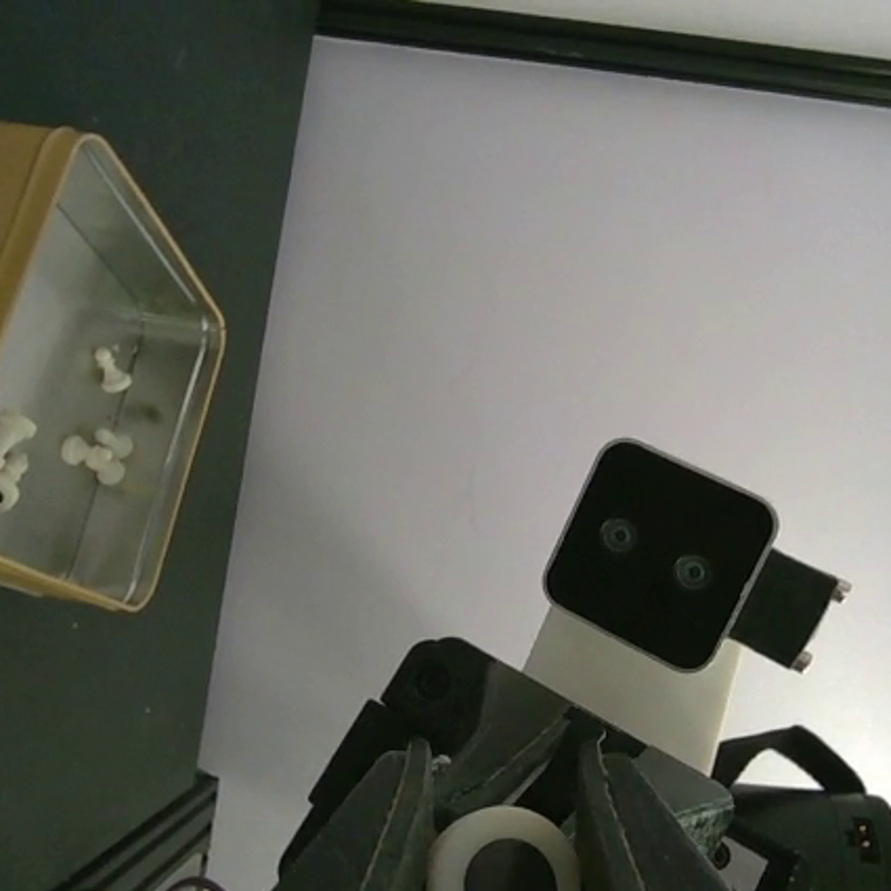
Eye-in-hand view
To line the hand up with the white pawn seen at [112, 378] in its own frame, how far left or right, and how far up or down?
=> left: 0.226 meters, down: 0.063 meters
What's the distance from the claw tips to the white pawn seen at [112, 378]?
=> roughly 0.442 meters
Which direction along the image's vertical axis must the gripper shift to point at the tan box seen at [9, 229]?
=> up
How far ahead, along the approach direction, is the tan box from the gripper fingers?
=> roughly 0.255 meters
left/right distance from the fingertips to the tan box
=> left: 0.194 meters
